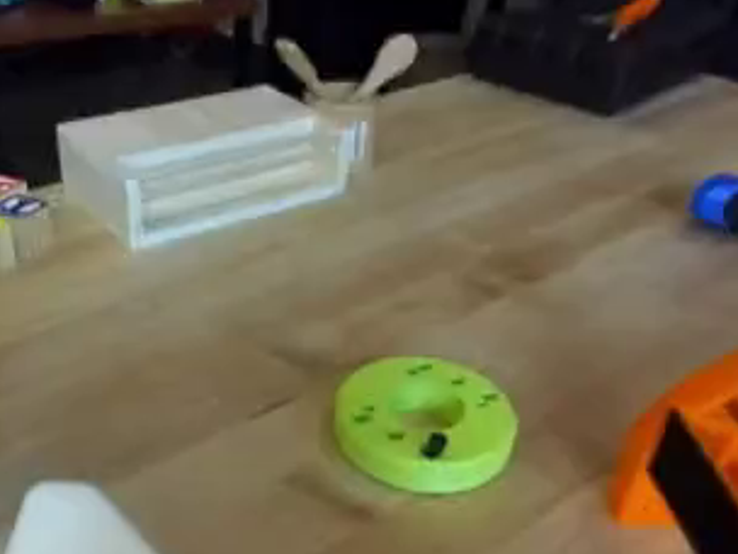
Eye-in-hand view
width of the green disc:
89 mm
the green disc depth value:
466 mm
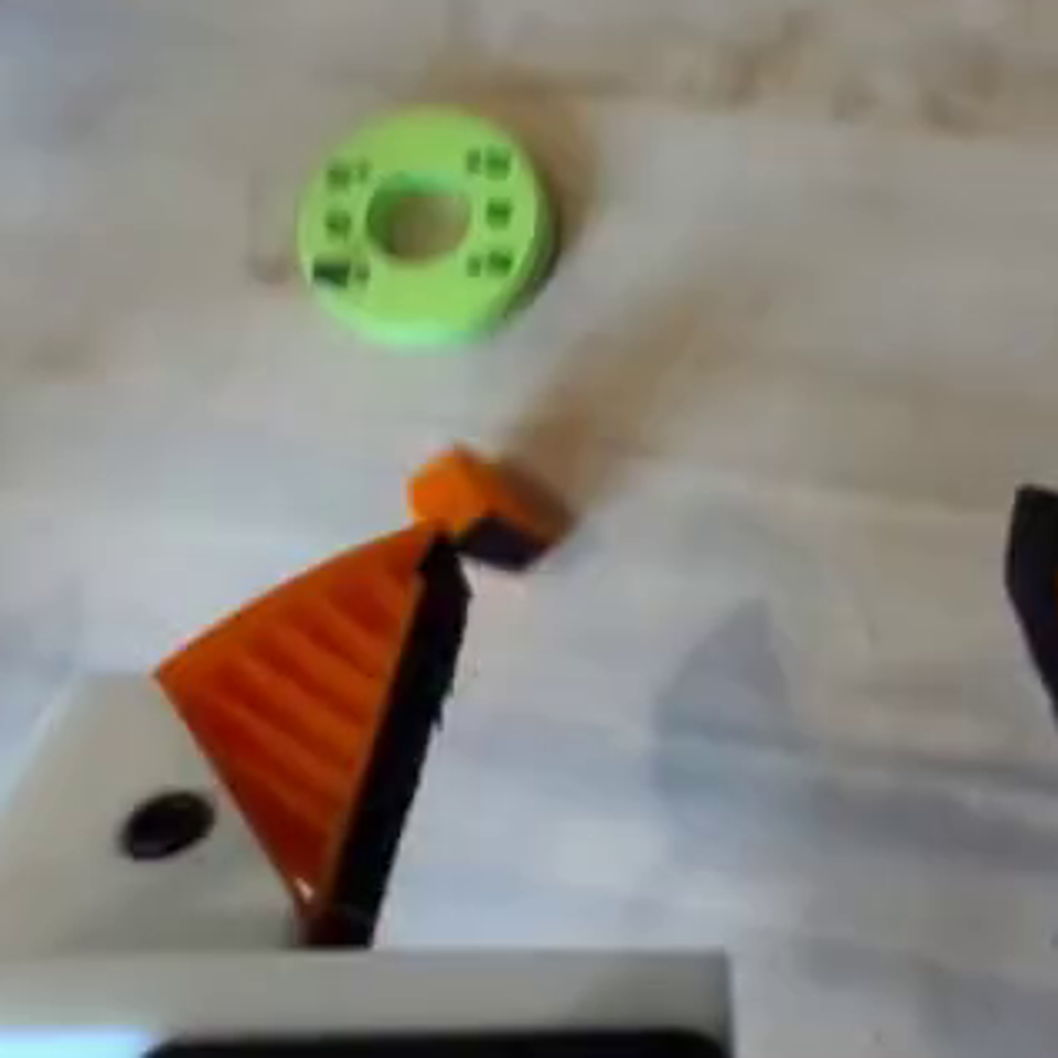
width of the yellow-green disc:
88 mm
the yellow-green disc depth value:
446 mm
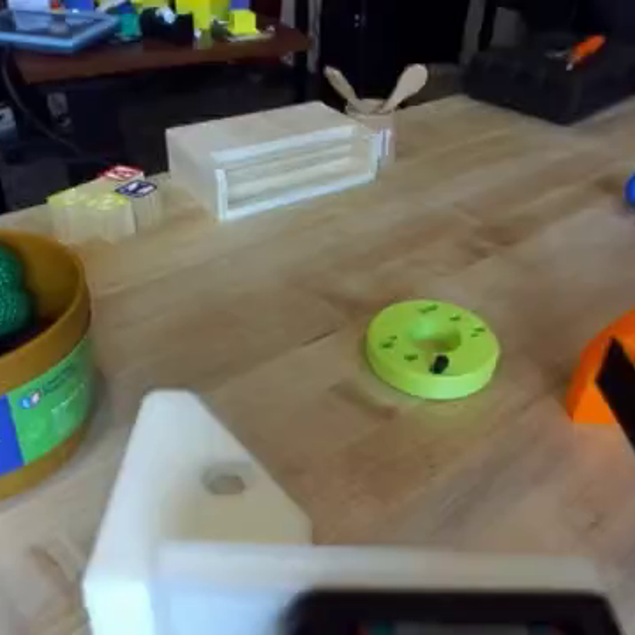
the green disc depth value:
461 mm
